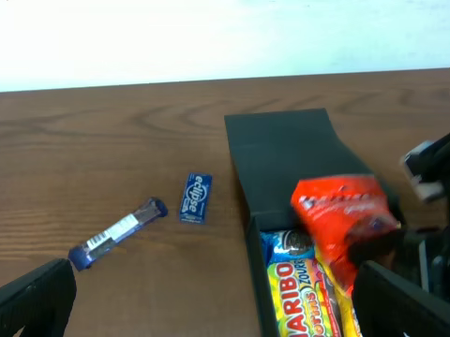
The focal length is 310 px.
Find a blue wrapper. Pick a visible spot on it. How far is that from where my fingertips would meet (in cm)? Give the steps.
Where the fingertips would meet: at (208, 276), depth ≈ 9.5 cm
Blue wrapper: at (197, 190), depth ≈ 46.8 cm
Forward = object depth - fingertip depth = 46.8 - 9.5 = 37.3 cm
Right of the fingertips ≈ -2.1 cm
Down from the fingertips ≈ -0.1 cm
Total distance = sqrt(forward^2 + right^2 + down^2) = sqrt(37.3^2 + (-2.1)^2 + (-0.1)^2) = 37.4 cm
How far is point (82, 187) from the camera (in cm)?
49.3
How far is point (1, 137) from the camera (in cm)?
54.7
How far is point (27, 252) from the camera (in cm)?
43.5
